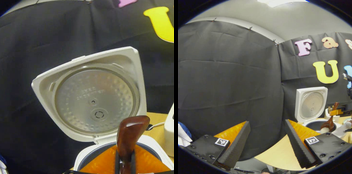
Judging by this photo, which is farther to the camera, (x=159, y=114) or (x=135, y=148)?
(x=159, y=114)

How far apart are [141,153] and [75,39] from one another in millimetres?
1010

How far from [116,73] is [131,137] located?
0.14 m

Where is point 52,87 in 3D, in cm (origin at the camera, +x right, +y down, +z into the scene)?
(-7.0, -0.1, 21.2)

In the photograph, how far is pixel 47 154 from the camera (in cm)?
79.1

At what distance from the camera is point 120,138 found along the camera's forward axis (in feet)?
0.29

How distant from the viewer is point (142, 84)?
0.19 metres

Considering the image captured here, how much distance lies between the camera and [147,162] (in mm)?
69

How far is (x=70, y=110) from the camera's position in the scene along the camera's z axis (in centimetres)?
22.6

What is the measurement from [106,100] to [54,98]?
0.11 m

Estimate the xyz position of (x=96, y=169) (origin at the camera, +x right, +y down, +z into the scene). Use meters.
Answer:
(0.001, 0.086, 0.074)

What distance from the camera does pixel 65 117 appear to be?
23.1 cm

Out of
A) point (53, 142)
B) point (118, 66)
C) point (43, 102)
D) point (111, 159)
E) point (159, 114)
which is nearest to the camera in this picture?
point (111, 159)

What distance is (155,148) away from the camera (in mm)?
165

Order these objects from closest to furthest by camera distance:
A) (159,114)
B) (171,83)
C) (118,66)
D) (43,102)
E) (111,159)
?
(111,159) → (118,66) → (43,102) → (171,83) → (159,114)

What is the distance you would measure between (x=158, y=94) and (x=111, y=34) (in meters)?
0.55

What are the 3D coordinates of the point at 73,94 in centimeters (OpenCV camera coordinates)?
(-2.8, 1.7, 21.4)

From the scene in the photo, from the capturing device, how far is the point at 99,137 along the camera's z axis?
0.784 ft

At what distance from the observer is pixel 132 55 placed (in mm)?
171

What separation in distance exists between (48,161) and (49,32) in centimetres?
129.6

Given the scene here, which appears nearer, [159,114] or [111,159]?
[111,159]

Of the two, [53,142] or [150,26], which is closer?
[150,26]

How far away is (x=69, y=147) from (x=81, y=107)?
3.213 ft
